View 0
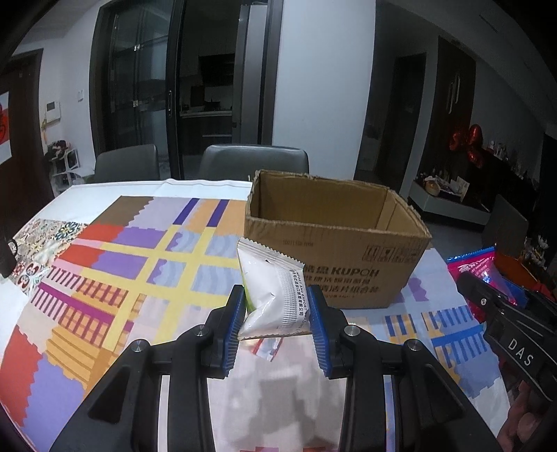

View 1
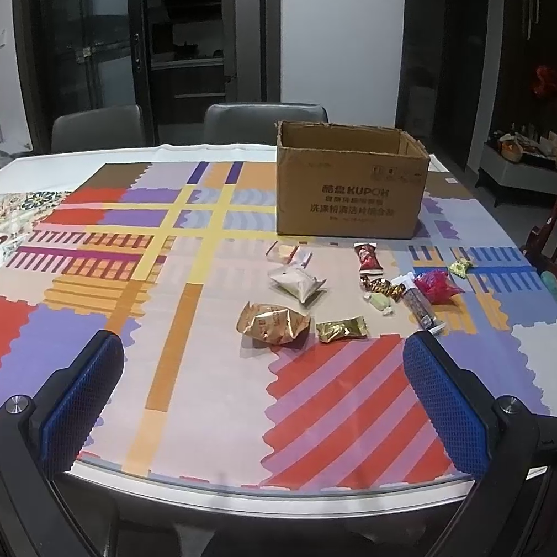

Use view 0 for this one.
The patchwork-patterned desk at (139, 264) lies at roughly 0.343 metres from the camera.
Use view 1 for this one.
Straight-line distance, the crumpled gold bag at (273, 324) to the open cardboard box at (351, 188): 0.243 metres.
